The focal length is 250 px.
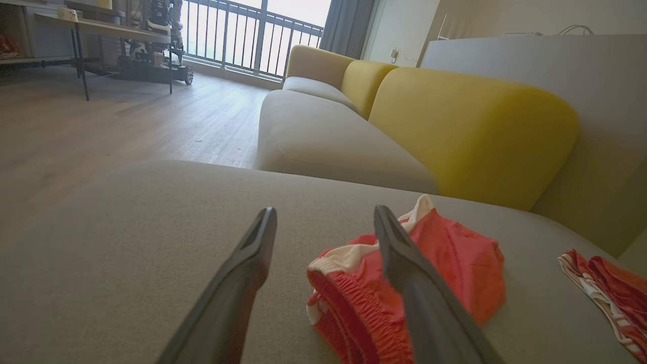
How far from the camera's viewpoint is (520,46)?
3.245 ft

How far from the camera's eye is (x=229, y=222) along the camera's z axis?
314 millimetres

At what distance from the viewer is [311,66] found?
249.0cm

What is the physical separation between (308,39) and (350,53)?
1.867 feet

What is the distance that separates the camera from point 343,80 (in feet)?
7.931

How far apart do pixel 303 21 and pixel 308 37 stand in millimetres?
196

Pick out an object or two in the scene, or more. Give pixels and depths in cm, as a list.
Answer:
- yellow backrest (469,132): 76.2 cm
- garment (455,258): 30.9 cm

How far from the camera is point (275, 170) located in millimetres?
688

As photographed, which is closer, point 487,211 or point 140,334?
point 140,334

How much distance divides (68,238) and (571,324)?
0.589 metres

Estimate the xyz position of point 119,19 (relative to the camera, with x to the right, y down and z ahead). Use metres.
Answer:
(-1.718, -1.329, 2.002)

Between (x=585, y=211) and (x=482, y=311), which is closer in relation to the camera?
(x=482, y=311)

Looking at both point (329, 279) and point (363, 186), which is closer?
point (329, 279)

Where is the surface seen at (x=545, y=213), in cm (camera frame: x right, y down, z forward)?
(70.9, 12.0, 76.1)

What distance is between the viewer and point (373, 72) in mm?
1673

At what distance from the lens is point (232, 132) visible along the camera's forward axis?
1579mm

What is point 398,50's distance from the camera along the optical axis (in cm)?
211.2

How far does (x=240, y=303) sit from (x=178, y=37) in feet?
9.346
